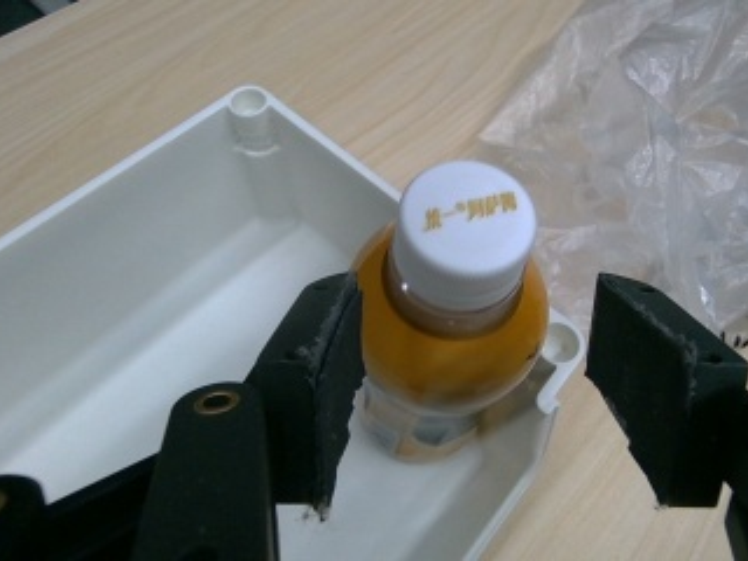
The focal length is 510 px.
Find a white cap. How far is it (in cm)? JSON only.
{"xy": [463, 234], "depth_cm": 10.3}
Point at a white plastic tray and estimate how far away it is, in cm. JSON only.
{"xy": [118, 307], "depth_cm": 24.7}
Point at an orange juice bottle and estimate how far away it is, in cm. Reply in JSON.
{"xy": [447, 272], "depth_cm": 10.1}
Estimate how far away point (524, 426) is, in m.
0.195
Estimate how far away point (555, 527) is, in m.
0.231
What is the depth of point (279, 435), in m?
0.072
